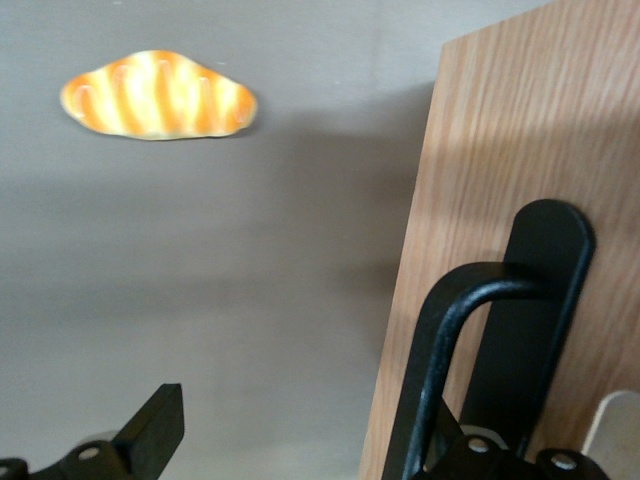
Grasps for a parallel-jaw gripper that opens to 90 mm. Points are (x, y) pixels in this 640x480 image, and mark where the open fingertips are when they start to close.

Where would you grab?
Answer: [[159, 38], [175, 152]]

